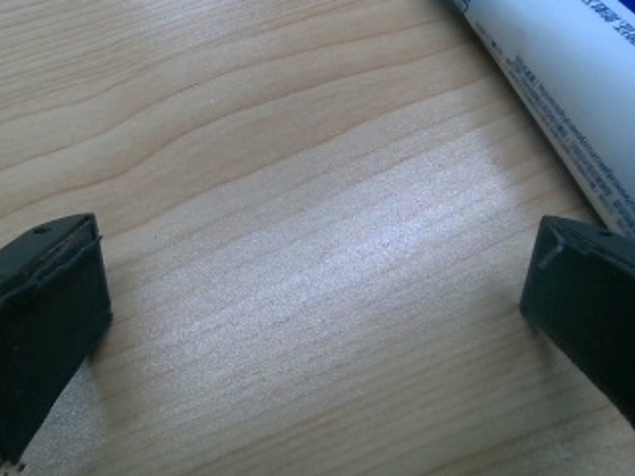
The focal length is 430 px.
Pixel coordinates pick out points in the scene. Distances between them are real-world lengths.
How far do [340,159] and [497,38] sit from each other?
0.06 meters

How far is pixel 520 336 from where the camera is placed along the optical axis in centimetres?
10.1

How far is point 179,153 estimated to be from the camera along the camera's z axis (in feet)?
0.37

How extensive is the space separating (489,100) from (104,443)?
13.1 cm

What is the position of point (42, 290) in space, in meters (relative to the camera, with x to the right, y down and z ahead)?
(-0.042, 0.008, 0.063)

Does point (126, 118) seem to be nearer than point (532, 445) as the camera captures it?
No

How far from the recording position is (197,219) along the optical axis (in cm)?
10.5

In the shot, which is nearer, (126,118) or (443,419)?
(443,419)

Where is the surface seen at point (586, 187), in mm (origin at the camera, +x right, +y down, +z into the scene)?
(65, -12, 109)

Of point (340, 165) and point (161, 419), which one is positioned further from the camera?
point (340, 165)

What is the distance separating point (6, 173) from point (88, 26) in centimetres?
5.3

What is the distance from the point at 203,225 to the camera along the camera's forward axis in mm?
105

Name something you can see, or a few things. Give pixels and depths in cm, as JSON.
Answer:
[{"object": "tube", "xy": [622, 110], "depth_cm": 9.7}]

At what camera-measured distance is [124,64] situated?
0.12 m

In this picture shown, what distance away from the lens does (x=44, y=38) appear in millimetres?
123

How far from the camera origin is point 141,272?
0.10 m

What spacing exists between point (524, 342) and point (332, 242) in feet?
0.16

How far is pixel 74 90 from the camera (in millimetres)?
117
